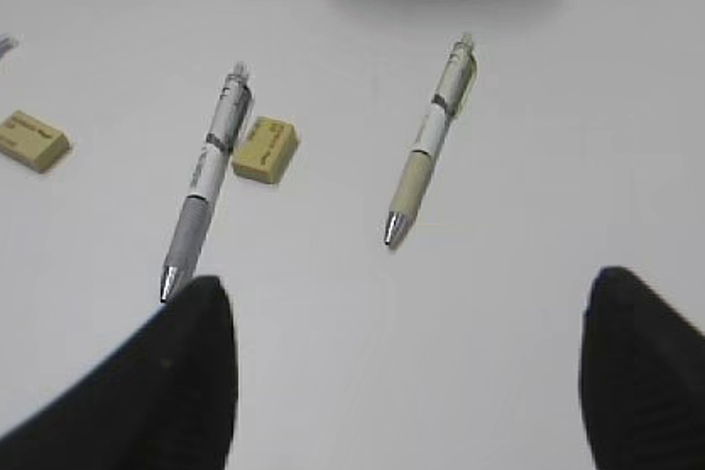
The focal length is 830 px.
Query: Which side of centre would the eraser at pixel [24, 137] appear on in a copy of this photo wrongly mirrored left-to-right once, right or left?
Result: right
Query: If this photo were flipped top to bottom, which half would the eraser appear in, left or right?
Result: left
